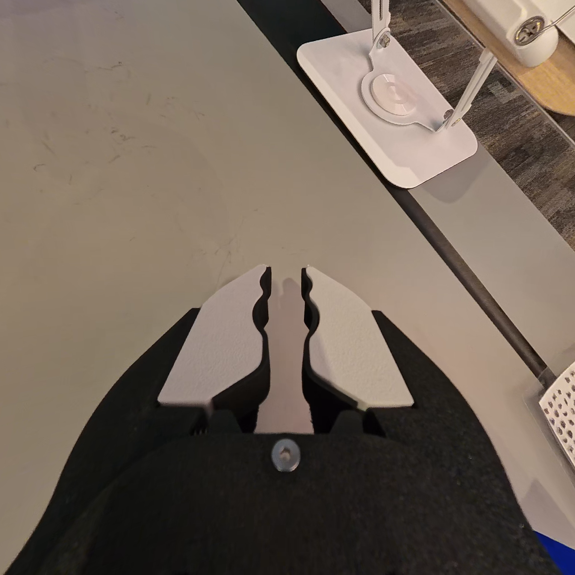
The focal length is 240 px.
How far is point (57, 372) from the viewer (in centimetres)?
16.5

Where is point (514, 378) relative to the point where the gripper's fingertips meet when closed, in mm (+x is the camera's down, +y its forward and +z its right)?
(99, 95, 224)

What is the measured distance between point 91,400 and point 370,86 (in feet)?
1.384

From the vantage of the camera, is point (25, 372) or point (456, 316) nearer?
point (25, 372)

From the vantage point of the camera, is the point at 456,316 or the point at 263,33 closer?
the point at 456,316

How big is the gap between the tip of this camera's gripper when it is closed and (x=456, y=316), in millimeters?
202

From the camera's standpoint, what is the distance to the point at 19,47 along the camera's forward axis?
0.734ft

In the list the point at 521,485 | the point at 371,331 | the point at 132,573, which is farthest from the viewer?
the point at 521,485

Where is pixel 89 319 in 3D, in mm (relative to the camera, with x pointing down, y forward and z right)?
(24, 177, -146)

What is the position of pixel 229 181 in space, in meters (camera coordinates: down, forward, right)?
(-0.101, 0.231, -0.056)

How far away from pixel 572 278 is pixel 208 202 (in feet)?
1.405

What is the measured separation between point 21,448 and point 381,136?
41.5 centimetres

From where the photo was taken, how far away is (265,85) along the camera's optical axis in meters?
0.273

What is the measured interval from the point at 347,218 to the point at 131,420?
0.238 metres

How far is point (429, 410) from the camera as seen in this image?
6.1cm

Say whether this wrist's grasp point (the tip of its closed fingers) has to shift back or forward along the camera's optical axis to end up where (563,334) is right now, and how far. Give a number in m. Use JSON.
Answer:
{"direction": "forward", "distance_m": 0.122}

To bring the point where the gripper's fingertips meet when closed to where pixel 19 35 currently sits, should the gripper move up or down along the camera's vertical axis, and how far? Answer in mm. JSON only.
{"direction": "up", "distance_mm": 227}

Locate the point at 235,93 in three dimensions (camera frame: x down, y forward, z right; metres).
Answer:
(-0.210, 0.261, -0.056)

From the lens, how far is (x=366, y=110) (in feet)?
0.951

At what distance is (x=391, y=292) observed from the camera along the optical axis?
0.773 feet

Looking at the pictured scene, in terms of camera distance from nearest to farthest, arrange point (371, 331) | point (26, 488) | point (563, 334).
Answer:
point (371, 331)
point (26, 488)
point (563, 334)

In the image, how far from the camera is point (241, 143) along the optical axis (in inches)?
9.67

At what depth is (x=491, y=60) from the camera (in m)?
0.188

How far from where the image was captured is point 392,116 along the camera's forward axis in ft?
0.952

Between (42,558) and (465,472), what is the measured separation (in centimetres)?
7.8

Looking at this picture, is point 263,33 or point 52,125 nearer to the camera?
point 52,125

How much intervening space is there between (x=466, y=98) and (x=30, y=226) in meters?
0.399
